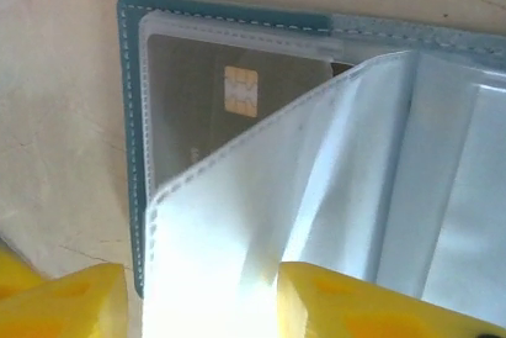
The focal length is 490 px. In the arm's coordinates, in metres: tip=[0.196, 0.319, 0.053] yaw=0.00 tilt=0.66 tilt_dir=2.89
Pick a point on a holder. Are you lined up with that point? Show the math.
Holder: at (127, 115)
Spot straight below the gripper: (200, 288)
Offset right in the picture ≈ -0.052 m
Offset up in the picture ≈ 0.016 m
Picture right, in the arm's axes = (cos(yaw), sin(yaw)) = (cos(0.00), sin(0.00)) = (1.000, 0.000)
Picture up, in the arm's axes = (-sin(yaw), cos(yaw)) = (0.000, 1.000)
Move = offset right × picture right + offset up × picture up = -0.052 × (1.000, 0.000) + 0.016 × (0.000, 1.000) = (-0.052, 0.016) m
Goal = tip + move = (0.196, 0.319) + (-0.052, 0.016) = (0.144, 0.335) m
Distance to move = √((-0.052)² + 0.016²) = 0.054 m
Lined up (within 0.02 m)? 0.054 ≥ 0.02, so no
